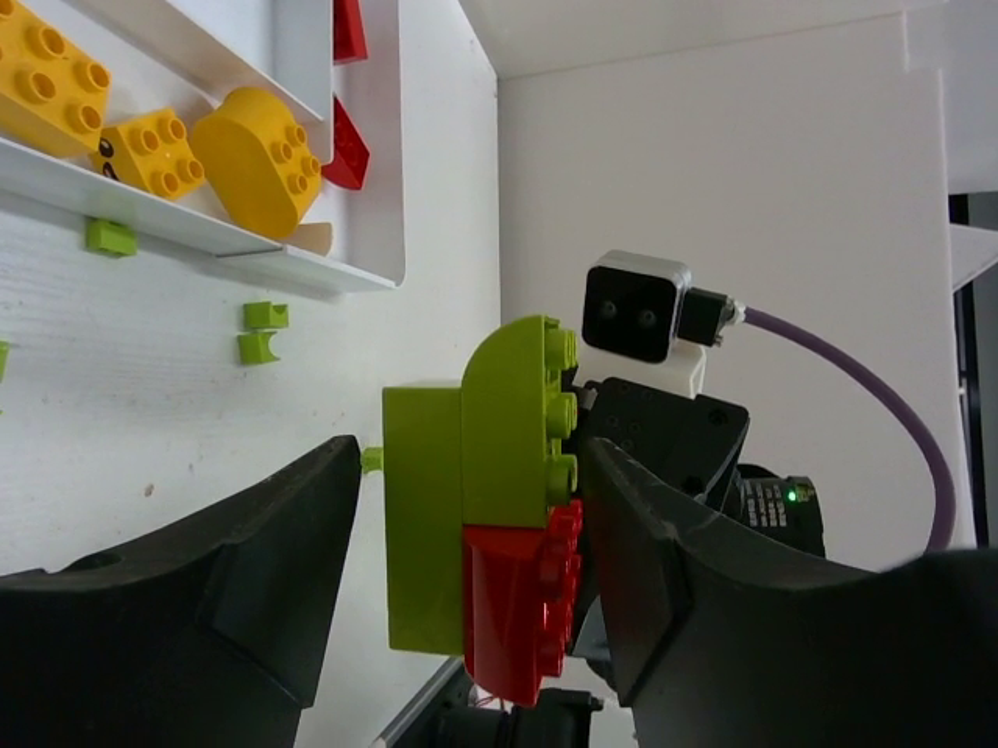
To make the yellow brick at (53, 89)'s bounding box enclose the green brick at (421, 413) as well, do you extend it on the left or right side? right
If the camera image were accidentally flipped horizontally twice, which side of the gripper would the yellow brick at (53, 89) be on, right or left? left
